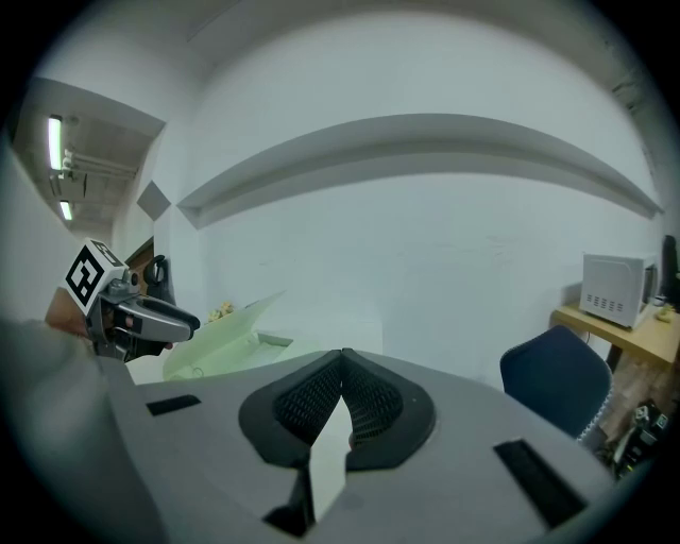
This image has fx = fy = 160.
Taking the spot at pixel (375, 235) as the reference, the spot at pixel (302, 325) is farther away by 10.6 cm.
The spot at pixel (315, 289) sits 66.0 cm from the camera.
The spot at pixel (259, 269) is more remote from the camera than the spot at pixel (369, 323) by 10.9 cm.
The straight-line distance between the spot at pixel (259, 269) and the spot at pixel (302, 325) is 33.4 cm.
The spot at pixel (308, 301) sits 67.2 cm from the camera.
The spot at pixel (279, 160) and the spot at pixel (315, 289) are 57.4 cm apart.
